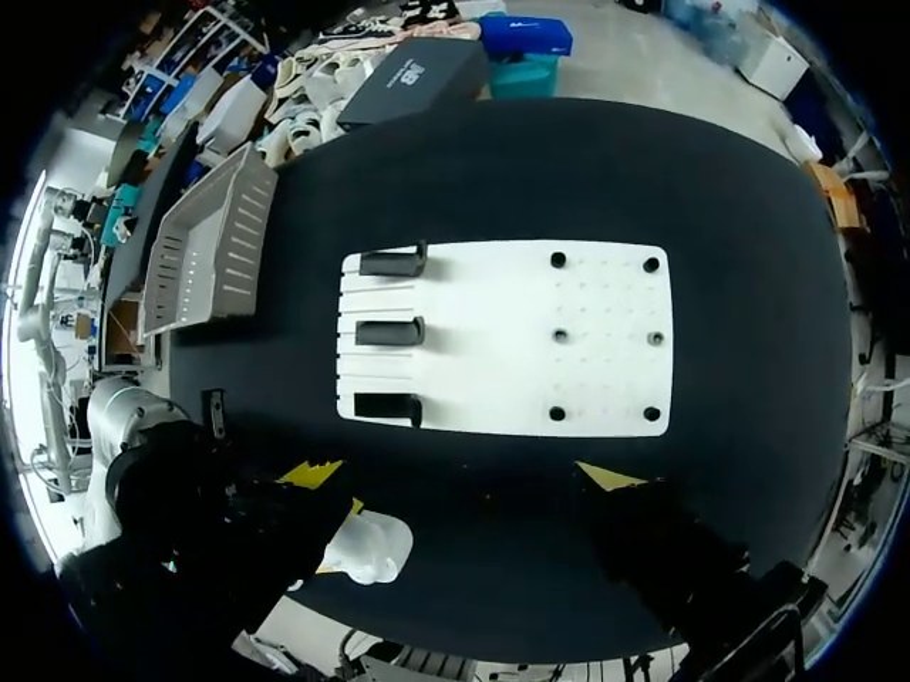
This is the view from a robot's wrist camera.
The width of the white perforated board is 157mm.
